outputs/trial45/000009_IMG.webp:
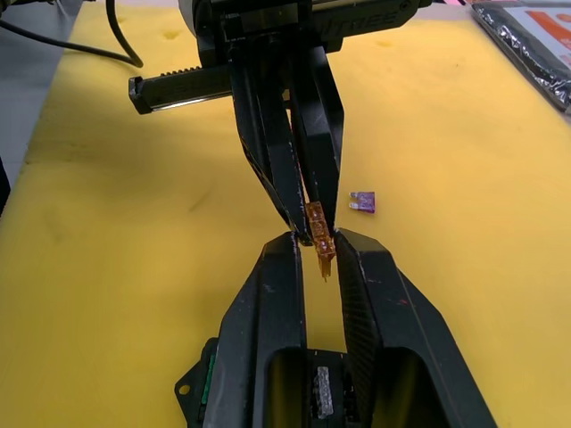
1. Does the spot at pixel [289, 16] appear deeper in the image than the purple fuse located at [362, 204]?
No
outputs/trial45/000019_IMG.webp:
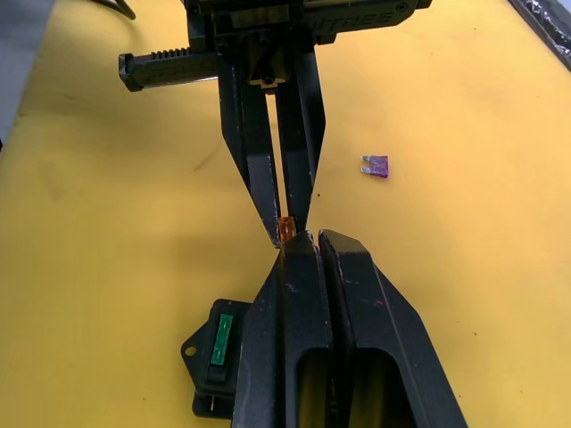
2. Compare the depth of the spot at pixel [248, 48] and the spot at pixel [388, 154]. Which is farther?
The spot at pixel [388, 154]
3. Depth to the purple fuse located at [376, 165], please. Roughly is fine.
10 in
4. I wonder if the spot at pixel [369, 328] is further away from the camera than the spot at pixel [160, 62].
No
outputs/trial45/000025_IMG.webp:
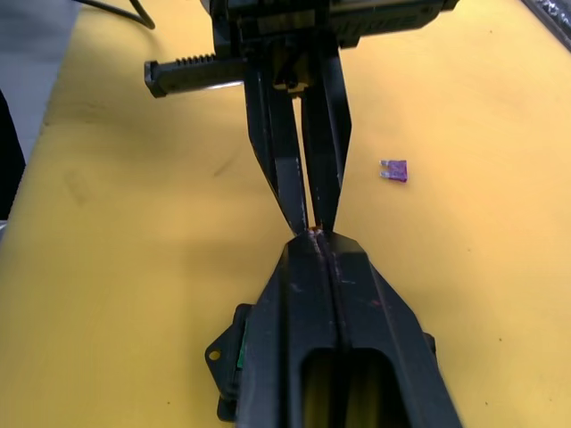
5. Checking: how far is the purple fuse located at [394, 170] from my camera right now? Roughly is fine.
10 in
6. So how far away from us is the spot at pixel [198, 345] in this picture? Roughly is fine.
6 in
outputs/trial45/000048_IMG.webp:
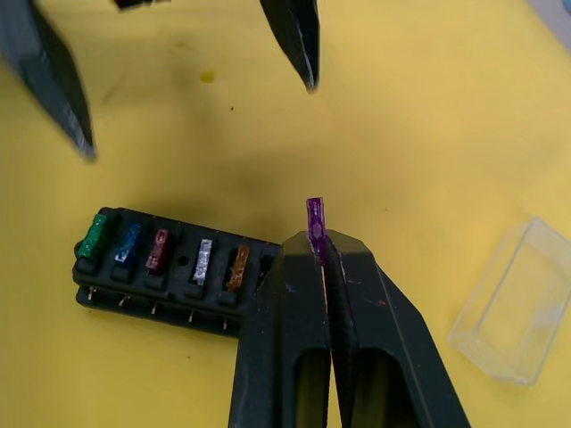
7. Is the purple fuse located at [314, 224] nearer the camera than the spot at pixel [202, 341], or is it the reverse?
The purple fuse located at [314, 224]
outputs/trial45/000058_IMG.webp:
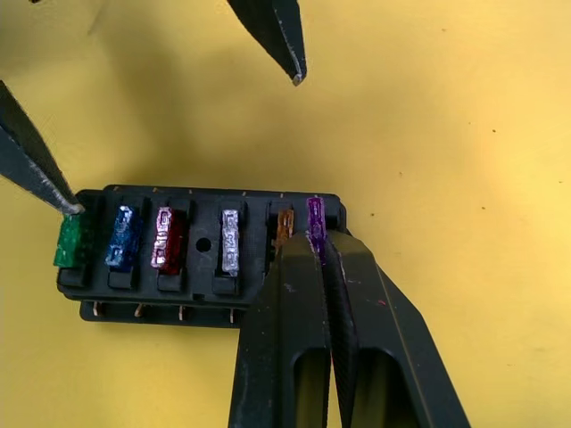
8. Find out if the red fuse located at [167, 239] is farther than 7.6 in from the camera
No
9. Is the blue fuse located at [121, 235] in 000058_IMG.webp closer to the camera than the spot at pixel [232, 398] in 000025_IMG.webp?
Yes
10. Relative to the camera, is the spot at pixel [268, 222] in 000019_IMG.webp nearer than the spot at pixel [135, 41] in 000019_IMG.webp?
Yes
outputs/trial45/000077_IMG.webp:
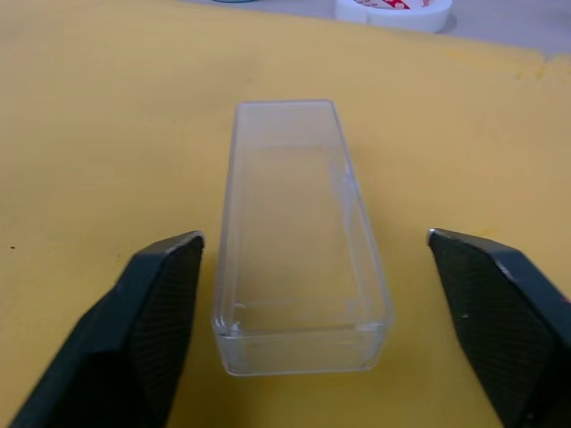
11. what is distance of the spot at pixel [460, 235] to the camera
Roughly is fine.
4 in
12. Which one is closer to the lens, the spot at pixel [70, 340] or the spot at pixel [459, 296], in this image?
The spot at pixel [70, 340]
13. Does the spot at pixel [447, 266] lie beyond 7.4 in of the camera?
No
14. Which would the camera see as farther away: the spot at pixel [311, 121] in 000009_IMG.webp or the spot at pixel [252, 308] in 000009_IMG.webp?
The spot at pixel [311, 121] in 000009_IMG.webp
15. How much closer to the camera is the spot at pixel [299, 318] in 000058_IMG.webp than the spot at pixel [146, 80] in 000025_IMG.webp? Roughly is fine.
3 in
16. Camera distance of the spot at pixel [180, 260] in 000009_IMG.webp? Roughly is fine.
8 in
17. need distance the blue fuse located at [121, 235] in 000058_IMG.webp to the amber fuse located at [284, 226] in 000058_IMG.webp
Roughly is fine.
2 in
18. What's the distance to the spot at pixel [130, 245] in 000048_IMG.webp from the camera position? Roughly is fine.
6 in
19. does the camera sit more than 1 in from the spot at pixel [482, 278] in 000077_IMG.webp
Yes
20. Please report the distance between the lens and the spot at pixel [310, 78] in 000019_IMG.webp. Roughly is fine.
5 in
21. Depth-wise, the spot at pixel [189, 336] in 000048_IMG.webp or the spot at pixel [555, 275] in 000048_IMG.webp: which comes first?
The spot at pixel [189, 336] in 000048_IMG.webp
